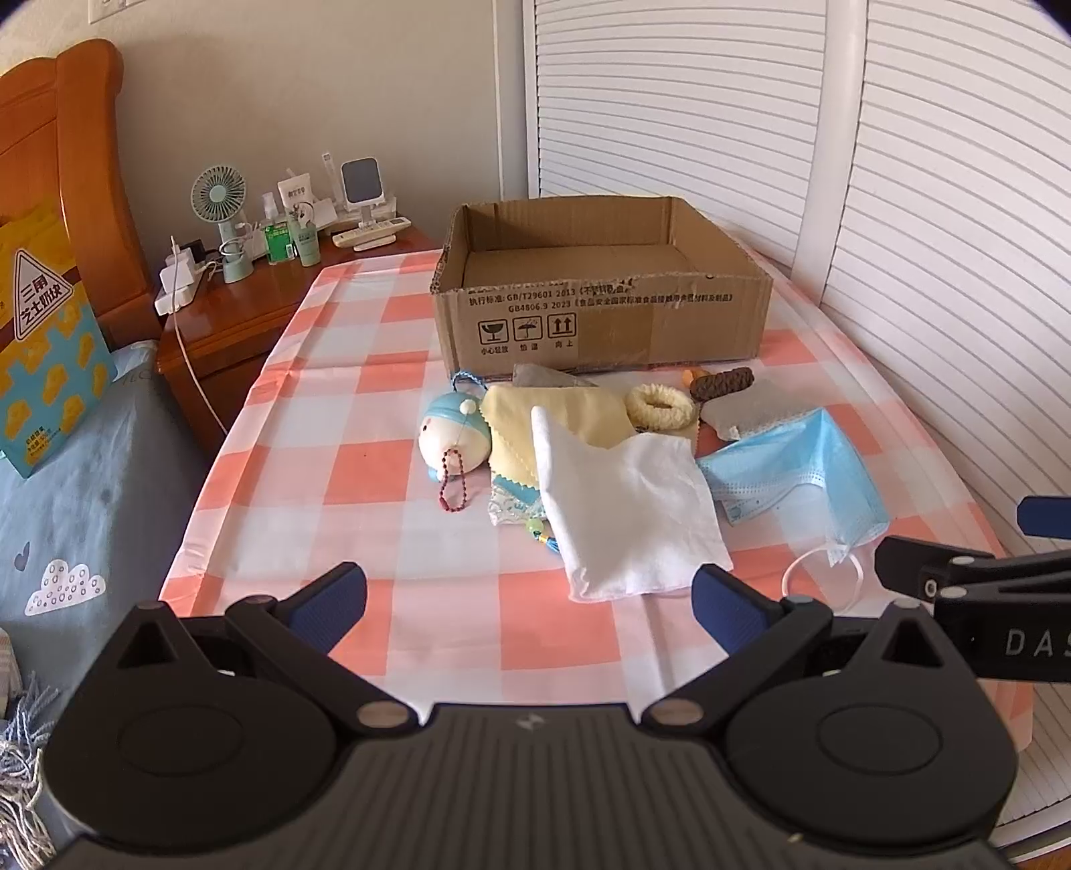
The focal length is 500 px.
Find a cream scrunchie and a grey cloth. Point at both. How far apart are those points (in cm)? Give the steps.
Cream scrunchie: pixel (663, 409), depth ~ 32.5 cm
Grey cloth: pixel (526, 373), depth ~ 33.6 cm
Offset across the image ~ 9.5 cm
Depth offset = 33.6 - 32.5 = 1.1 cm
Straight-line distance = sqrt(offset across the image**2 + depth offset**2) = sqrt(9.5**2 + 1.1**2) = 9.6 cm
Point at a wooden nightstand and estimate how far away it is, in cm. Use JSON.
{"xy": [232, 324], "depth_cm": 60.6}
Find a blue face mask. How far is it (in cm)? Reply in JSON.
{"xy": [749, 475], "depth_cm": 27.0}
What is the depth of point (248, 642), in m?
0.073
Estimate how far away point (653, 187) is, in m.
0.734
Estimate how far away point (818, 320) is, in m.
0.437
